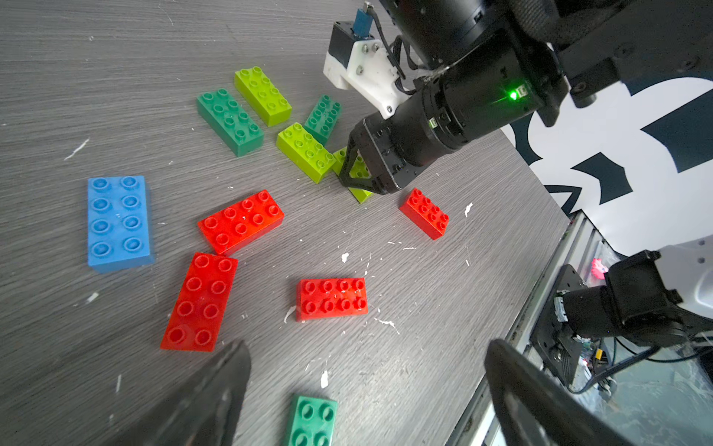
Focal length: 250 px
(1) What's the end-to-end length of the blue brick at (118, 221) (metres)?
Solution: Approx. 0.065 meters
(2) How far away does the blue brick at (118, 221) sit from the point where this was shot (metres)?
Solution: Approx. 0.178 meters
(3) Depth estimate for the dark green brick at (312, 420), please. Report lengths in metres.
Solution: Approx. 0.181 meters
